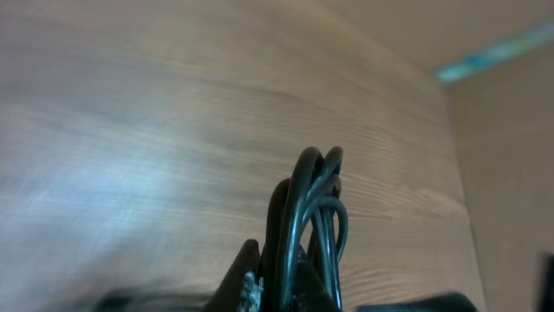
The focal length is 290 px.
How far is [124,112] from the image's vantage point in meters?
0.320

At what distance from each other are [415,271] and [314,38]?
501 mm

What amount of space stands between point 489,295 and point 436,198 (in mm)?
281

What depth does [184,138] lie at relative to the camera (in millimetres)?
355

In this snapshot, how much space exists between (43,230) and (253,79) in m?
0.314

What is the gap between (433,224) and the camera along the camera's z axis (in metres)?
0.644

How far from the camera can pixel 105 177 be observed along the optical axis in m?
0.295

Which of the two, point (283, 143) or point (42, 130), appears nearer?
point (42, 130)

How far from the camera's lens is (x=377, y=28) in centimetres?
69.1

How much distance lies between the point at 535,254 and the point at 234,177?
723mm

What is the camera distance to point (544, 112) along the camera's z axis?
674 mm

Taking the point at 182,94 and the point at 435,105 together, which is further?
the point at 435,105

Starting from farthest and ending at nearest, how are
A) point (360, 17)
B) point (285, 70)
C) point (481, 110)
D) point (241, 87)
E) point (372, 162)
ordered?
1. point (481, 110)
2. point (360, 17)
3. point (372, 162)
4. point (285, 70)
5. point (241, 87)

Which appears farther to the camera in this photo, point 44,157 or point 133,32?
point 133,32

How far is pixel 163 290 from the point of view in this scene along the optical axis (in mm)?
300

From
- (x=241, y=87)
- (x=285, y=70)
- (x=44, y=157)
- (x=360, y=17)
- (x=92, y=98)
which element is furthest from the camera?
(x=360, y=17)

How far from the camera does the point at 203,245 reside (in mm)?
336

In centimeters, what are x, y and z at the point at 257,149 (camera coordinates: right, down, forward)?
(-2.8, -0.9, 41.3)

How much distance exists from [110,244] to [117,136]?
0.370 feet

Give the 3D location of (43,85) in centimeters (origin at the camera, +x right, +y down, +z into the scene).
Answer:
(-23.2, -7.0, 28.3)

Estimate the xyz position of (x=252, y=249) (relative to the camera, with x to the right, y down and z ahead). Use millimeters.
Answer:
(-7, 28, 86)

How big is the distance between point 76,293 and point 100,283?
1.9 centimetres

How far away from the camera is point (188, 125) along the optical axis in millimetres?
361
